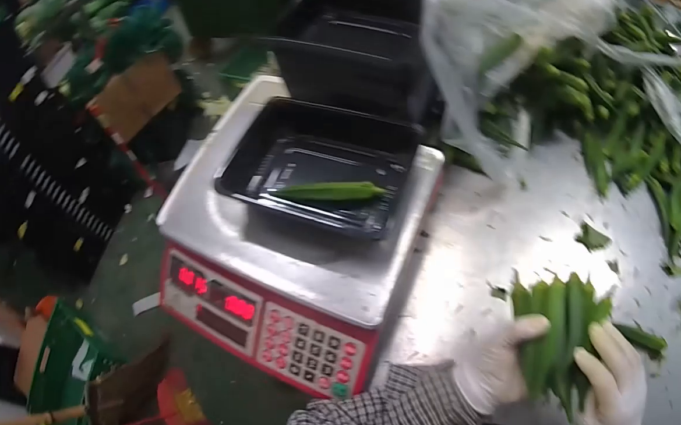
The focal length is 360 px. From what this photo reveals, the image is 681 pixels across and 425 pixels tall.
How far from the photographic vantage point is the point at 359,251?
1.190ft

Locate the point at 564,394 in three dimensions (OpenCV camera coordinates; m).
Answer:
(0.185, 0.165, 0.237)

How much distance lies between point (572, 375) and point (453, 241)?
0.246 meters

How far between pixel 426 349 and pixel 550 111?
42.4 centimetres

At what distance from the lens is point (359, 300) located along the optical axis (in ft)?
1.090

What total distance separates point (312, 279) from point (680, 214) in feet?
1.815

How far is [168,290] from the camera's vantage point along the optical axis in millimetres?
437

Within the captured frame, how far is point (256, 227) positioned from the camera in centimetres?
39.6

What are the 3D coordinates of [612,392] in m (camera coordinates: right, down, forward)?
(0.210, 0.154, 0.201)

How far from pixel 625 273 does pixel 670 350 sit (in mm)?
139

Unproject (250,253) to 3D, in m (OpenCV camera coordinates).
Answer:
(-0.099, 0.044, 0.381)

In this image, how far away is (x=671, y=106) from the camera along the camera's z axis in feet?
1.267

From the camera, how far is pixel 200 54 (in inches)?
84.04

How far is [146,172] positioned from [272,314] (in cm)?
165.9

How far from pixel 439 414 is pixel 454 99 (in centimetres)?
33.7

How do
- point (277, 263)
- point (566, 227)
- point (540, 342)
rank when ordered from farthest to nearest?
point (566, 227), point (277, 263), point (540, 342)

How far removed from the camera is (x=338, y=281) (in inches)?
13.67

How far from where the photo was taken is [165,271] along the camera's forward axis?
44.4cm

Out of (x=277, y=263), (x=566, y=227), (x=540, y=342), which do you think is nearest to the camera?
(x=540, y=342)

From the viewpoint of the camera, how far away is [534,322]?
0.261 meters

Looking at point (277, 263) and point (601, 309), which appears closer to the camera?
point (601, 309)
